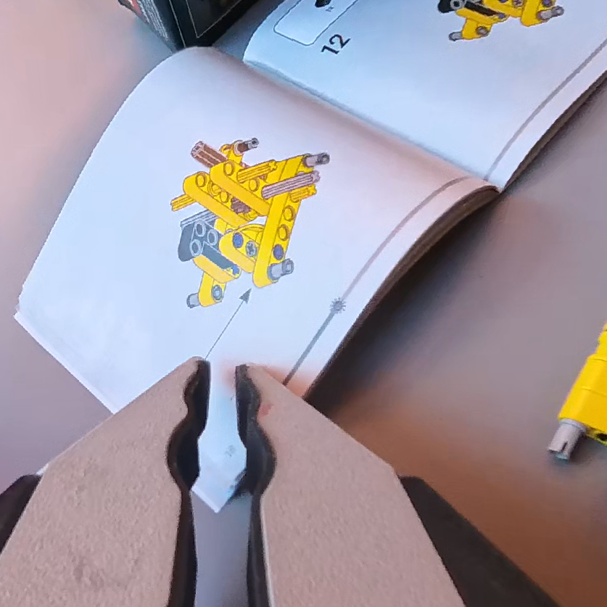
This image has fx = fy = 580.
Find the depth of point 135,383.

16.5 centimeters

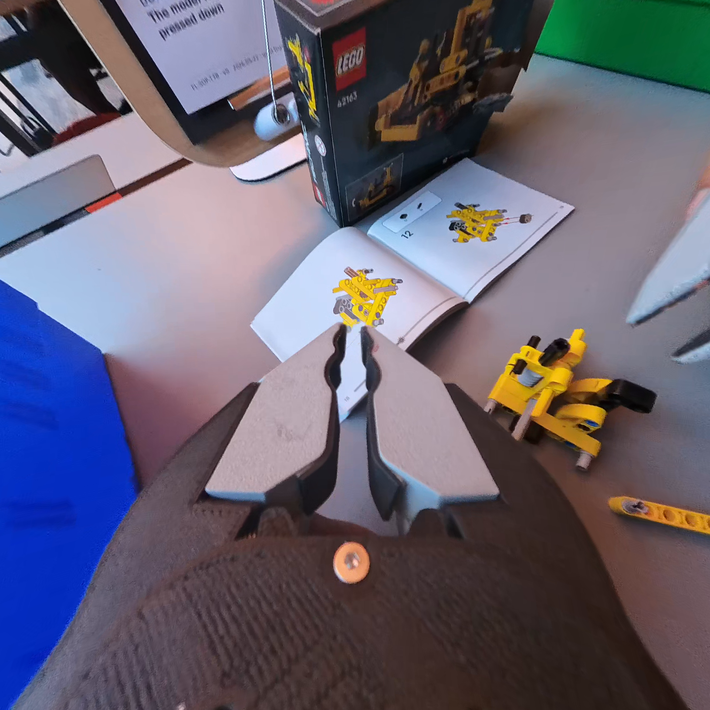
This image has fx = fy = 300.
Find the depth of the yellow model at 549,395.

13.8 centimeters

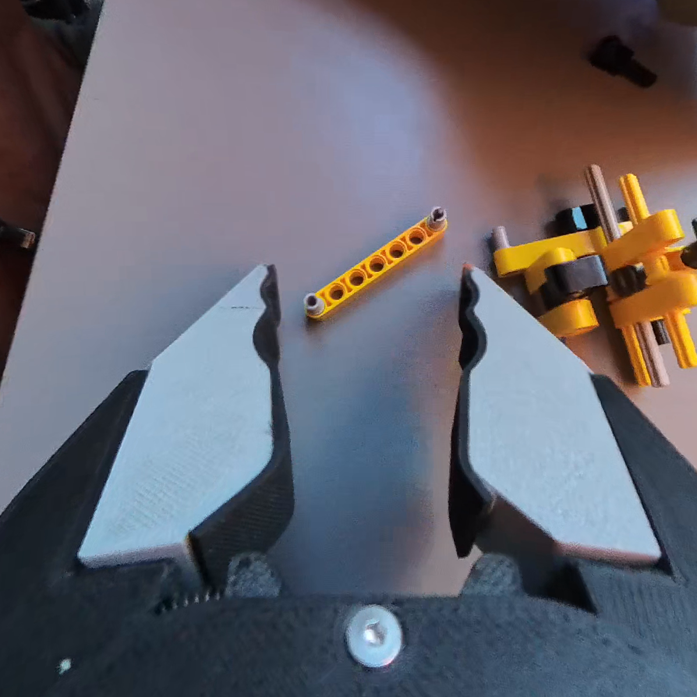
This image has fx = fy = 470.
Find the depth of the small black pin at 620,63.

15.5 centimeters

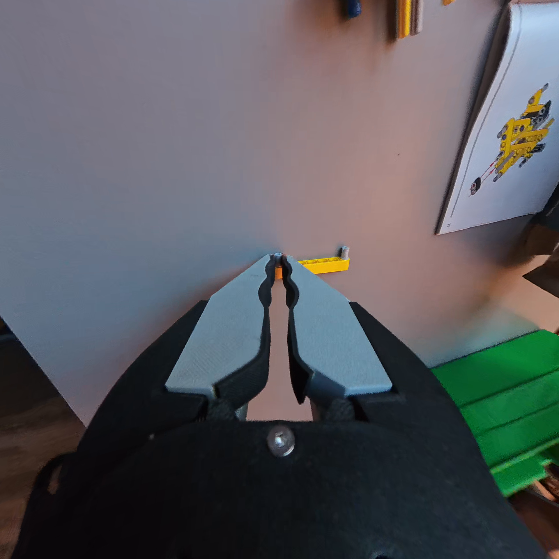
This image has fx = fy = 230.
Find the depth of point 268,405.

24.2 centimeters

